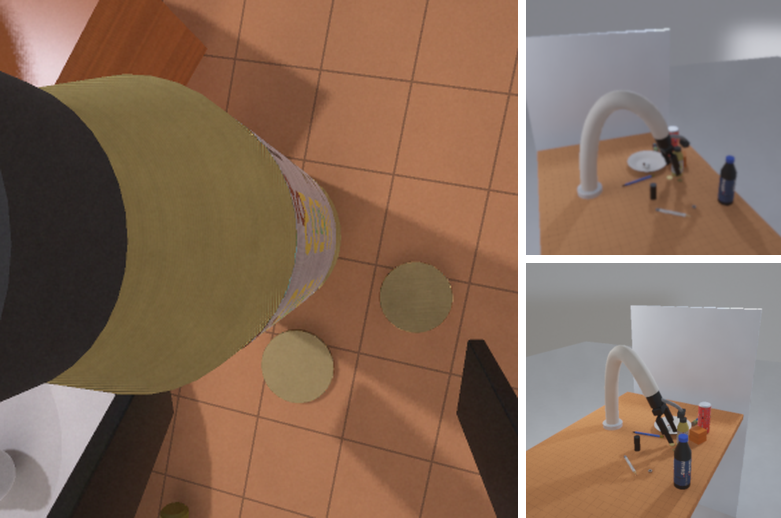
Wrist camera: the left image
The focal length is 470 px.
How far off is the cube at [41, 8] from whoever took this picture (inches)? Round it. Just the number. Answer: 4
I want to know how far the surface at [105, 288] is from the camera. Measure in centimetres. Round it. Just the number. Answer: 4
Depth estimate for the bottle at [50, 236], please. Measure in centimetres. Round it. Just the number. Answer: 3
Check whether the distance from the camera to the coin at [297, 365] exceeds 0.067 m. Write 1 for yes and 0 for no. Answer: 1
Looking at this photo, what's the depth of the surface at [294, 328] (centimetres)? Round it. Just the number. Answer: 15
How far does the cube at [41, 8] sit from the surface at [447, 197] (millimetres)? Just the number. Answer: 115
